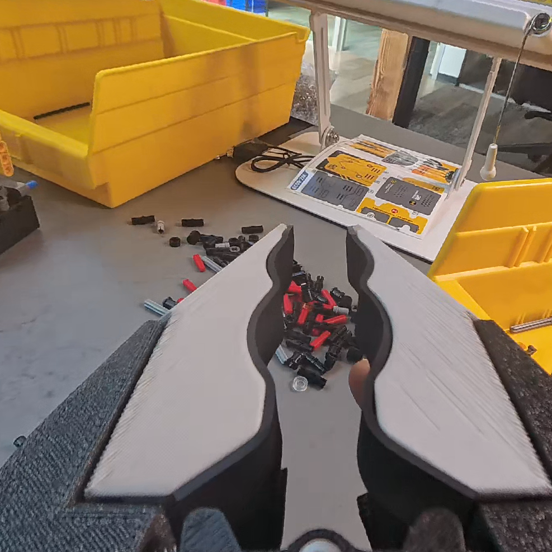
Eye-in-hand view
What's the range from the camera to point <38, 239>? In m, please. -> Around 0.322 m
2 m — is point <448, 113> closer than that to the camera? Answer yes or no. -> No
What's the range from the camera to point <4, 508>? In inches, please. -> Around 2.6 in
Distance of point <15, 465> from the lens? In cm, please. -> Around 7.1 cm
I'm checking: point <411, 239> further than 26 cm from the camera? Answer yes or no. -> Yes
